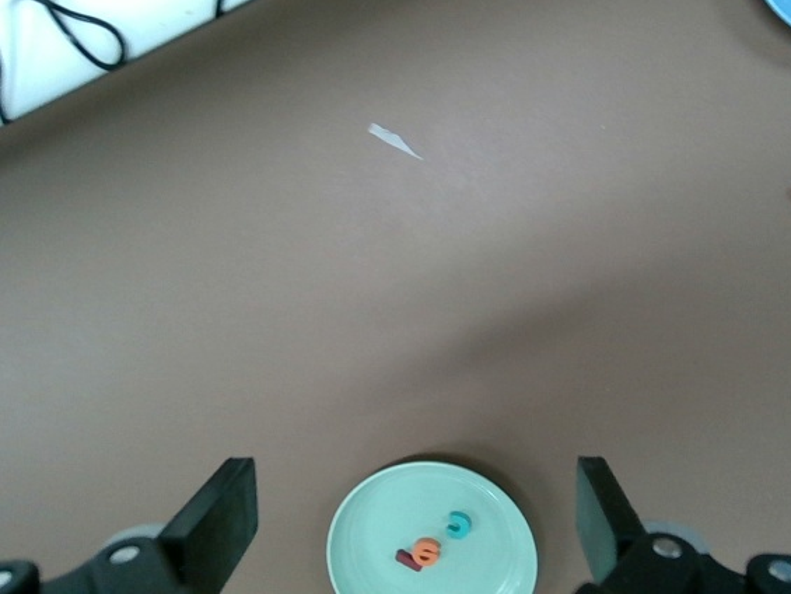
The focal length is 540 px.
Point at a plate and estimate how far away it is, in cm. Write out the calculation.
Position in the image: (402, 503)
Endpoints: (331, 527), (529, 527)
Size in the image = 529 - 331 = 198 px
Physical size ≈ 18.6 cm
Depth = focal length * physical size / size in the image = 540 * 18.6 / 198 = 50.7 cm
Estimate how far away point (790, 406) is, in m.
0.483
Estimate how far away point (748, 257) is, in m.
0.470
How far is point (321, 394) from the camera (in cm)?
51.7
